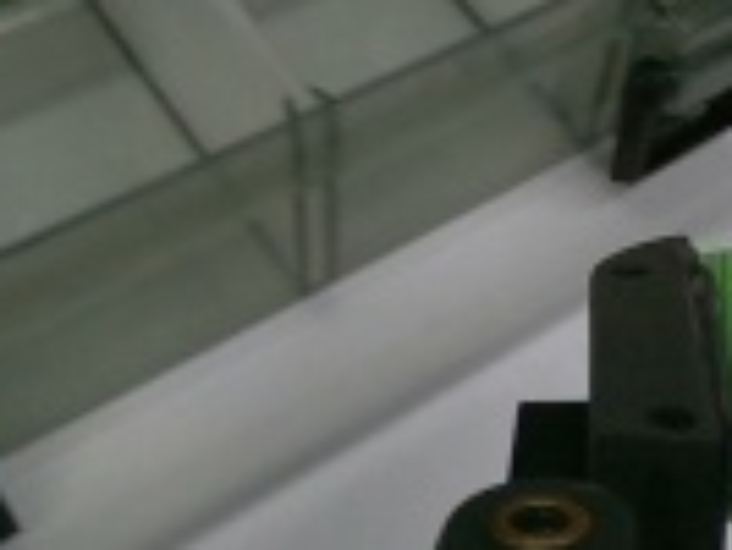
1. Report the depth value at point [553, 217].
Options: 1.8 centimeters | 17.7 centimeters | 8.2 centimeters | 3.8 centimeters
17.7 centimeters
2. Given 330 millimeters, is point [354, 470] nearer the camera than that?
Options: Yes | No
Yes
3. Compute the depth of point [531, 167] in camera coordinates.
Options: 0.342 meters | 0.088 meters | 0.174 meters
0.174 meters
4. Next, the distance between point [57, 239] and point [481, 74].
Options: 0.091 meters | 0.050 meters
0.050 meters
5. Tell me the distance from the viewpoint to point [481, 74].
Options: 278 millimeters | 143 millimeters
143 millimeters
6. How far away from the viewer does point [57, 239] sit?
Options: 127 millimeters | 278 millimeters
127 millimeters
